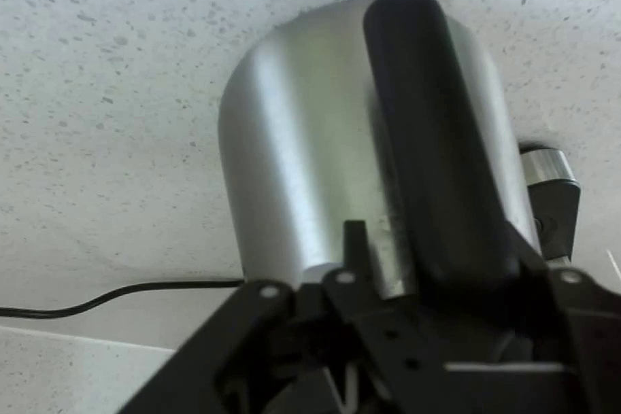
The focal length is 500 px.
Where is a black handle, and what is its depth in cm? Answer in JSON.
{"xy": [452, 207], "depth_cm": 14.9}
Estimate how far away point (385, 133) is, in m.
0.182
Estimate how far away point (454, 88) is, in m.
0.171
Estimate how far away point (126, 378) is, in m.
0.614
